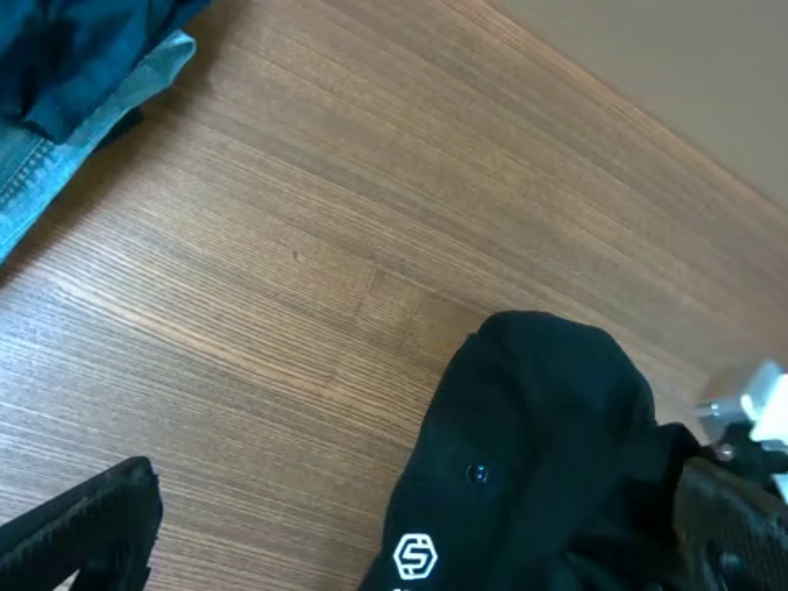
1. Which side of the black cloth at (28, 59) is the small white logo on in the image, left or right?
right
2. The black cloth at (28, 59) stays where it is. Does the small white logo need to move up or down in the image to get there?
up
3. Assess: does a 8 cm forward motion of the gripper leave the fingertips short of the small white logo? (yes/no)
Yes.
